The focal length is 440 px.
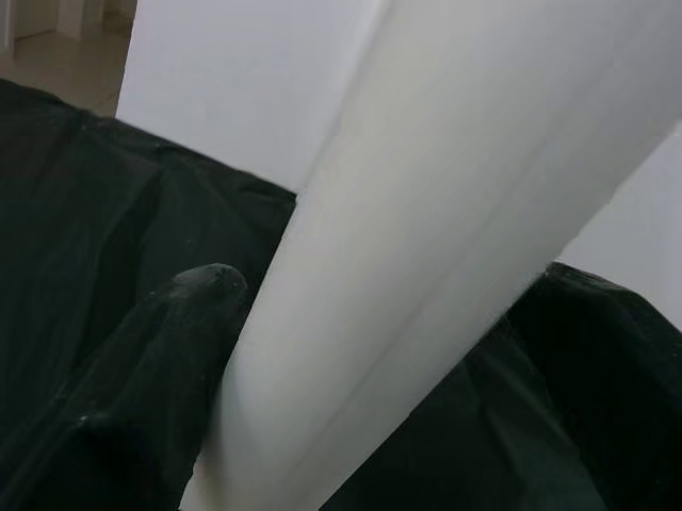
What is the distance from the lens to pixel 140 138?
50.9cm

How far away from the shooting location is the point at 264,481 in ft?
0.250

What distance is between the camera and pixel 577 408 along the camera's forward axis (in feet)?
0.238

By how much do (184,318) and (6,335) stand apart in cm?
26.8

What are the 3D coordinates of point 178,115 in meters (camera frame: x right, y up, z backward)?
(-0.194, 0.163, -0.502)

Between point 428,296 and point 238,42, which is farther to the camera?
point 238,42

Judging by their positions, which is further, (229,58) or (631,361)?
(229,58)

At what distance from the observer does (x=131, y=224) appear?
39.7 centimetres

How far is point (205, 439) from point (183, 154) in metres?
0.504

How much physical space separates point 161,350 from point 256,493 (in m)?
0.034

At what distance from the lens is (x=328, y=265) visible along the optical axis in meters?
0.061

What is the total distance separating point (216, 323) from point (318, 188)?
3.2cm

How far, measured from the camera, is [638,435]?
60mm

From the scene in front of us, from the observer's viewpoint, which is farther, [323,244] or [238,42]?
[238,42]

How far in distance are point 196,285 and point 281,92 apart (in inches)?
18.86

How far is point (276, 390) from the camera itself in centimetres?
6.8

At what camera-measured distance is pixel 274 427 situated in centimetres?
7.0

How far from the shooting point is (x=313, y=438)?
0.232ft

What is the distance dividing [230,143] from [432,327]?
51.5 centimetres

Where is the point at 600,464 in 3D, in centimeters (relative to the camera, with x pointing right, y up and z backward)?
(3.9, -3.2, -6.6)

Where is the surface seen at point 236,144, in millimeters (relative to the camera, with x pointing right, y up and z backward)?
(-134, 137, -532)
